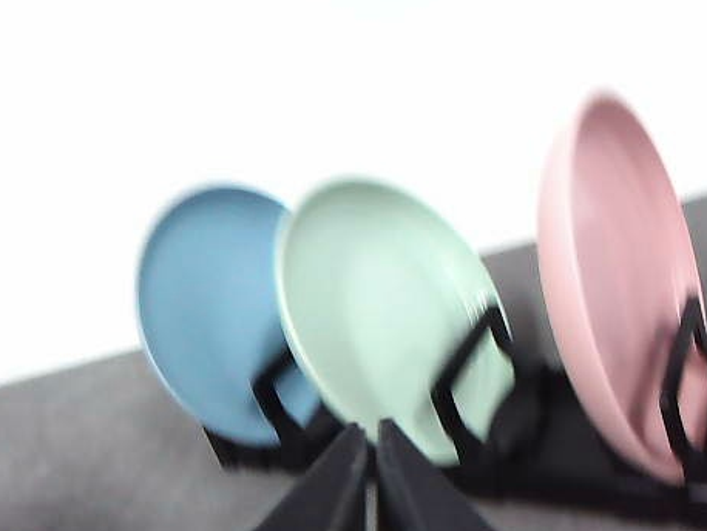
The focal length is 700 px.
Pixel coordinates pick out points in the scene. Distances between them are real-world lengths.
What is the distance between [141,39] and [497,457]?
54.7 cm

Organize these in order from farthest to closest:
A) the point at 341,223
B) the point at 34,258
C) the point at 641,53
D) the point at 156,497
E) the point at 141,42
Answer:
the point at 34,258
the point at 141,42
the point at 641,53
the point at 156,497
the point at 341,223

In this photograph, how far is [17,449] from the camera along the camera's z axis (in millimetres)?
712

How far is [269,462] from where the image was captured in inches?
20.57

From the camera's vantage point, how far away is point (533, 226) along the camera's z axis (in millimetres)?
747

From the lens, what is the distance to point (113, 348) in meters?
0.875

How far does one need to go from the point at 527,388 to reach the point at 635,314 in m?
0.095

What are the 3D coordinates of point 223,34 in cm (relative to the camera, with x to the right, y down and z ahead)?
(-13.0, -23.0, 70.6)

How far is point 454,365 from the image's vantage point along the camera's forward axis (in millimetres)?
434

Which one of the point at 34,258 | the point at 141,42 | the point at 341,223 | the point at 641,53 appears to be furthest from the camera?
the point at 34,258

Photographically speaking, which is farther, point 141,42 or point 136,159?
point 136,159

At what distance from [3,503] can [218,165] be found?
38.4 cm

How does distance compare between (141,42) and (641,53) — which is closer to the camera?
(641,53)

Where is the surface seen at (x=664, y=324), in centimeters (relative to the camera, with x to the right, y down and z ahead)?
(19.6, 3.8, 43.7)

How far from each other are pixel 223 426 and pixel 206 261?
129 millimetres

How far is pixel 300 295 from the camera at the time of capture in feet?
1.409

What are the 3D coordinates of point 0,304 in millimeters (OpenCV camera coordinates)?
(-432, 48, 868)

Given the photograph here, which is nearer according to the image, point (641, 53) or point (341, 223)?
point (341, 223)

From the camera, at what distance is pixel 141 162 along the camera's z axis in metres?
0.772

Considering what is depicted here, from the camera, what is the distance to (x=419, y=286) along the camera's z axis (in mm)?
517

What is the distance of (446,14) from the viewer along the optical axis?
26.44 inches

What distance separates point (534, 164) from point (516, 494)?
0.403 meters

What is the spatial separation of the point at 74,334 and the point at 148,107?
311 millimetres
